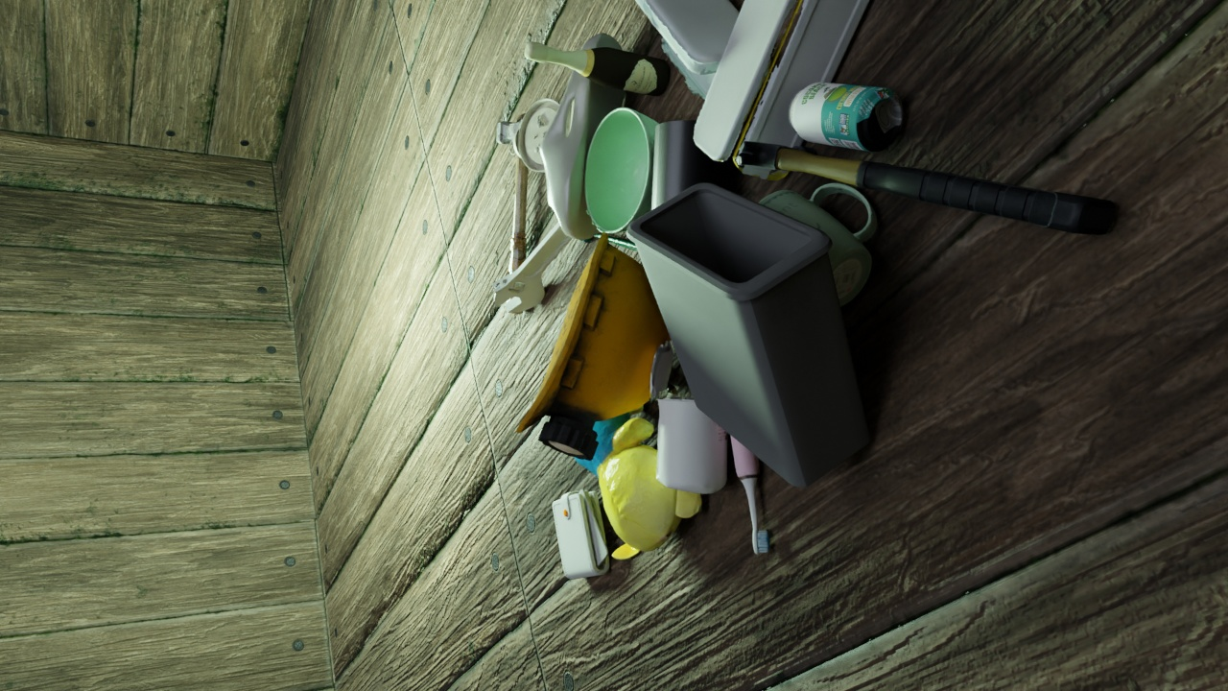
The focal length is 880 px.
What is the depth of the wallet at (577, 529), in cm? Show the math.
Edges: (573, 491), (588, 577)
Actual size across the view ≈ 12.1 cm
Size in the image = √((588 − 573)² + (577 − 491)²) = 87 px
Depth = focal length × actual size / size in the image = 880 × 12.1 / 87 = 122.4 cm
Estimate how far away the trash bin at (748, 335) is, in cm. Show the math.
Edges: (700, 183), (815, 481)
Actual size across the view ≈ 28.7 cm
Size in the image = √((815 − 700)² + (481 − 183)²) = 319 px
Depth = focal length × actual size / size in the image = 880 × 28.7 / 319 = 79.2 cm
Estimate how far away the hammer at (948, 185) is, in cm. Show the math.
Edges: (739, 157), (1116, 221)
Actual size across the view ≈ 31.3 cm
Size in the image = √((1116 − 739)² + (221 − 157)²) = 382 px
Depth = focal length × actual size / size in the image = 880 × 31.3 / 382 = 72.1 cm
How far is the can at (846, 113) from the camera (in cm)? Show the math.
Edges: (788, 111), (904, 122)
Actual size across the view ≈ 10.5 cm
Size in the image = √((904 − 788)² + (122 − 111)²) = 117 px
Depth = focal length × actual size / size in the image = 880 × 10.5 / 117 = 79.0 cm
